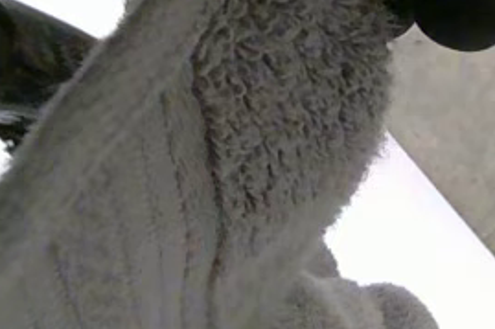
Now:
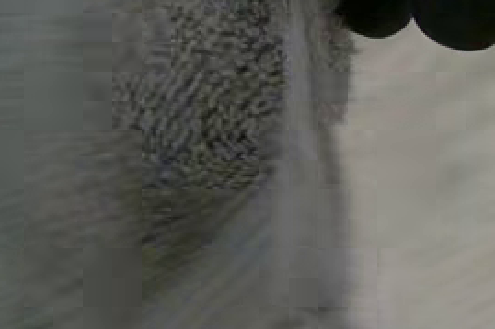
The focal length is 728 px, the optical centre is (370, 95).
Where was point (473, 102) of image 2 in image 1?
out of view
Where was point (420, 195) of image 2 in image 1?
out of view
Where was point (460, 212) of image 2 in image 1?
out of view
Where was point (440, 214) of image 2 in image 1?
out of view
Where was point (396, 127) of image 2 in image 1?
out of view
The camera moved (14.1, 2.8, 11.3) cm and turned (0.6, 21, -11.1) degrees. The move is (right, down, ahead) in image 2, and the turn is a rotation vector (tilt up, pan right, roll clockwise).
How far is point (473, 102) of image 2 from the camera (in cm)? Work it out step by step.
Same point in image 1: out of view, so can't triangulate
Estimated depth ≈ 58.1 cm
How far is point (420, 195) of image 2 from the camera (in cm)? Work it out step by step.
Same point in image 1: out of view, so can't triangulate
Estimated depth ≈ 57.8 cm
